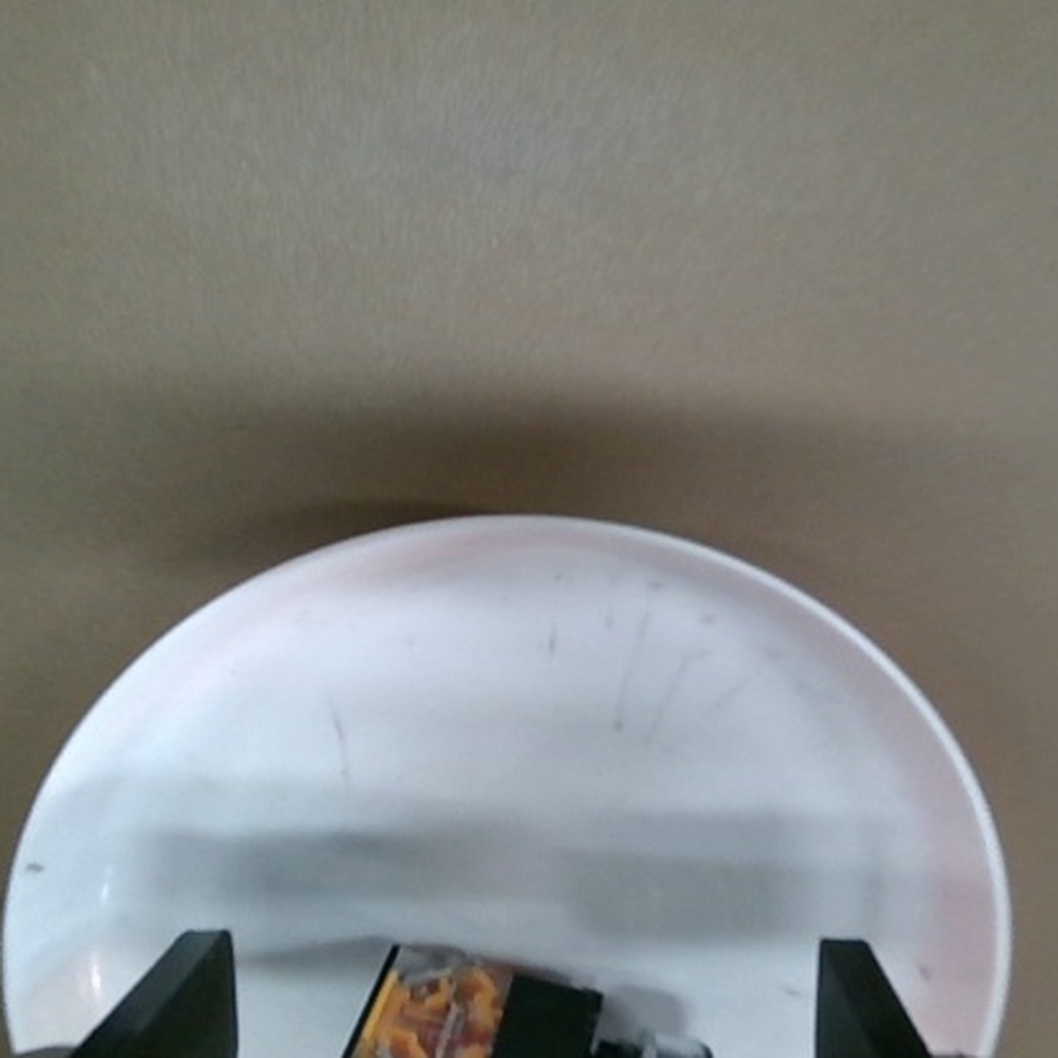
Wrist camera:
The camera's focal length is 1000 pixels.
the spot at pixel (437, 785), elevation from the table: 0.000 m
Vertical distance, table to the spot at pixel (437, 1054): 0.028 m
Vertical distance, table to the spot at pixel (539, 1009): 0.017 m
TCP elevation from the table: 0.036 m
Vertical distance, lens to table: 0.179 m
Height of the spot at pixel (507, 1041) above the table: 0.025 m
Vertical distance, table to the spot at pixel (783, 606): 0.015 m
